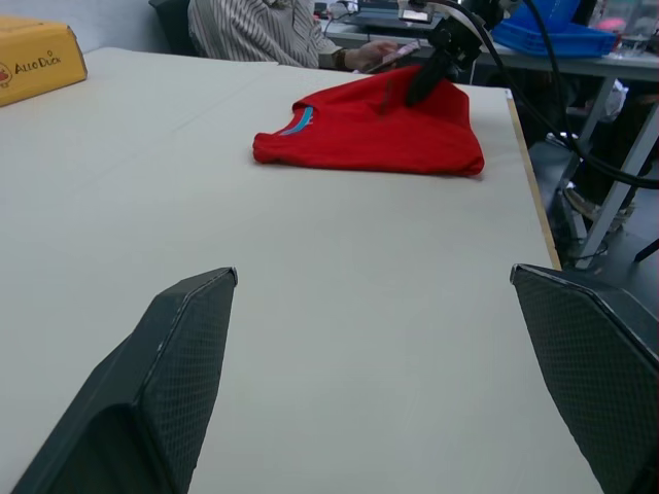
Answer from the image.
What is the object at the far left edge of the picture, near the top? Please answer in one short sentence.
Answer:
It is a yellow box with dark lettering on it.
Depth of pixel (194, 44) from the viewer? (Unit: millimeters)
Answer:
960 mm
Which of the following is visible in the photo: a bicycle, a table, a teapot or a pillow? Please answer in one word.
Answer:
Table
farther from camera: the striped shirt located at (252, 25) or pixel (510, 149)?
Answer:
the striped shirt located at (252, 25)
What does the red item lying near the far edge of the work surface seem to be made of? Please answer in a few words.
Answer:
Soft fabric
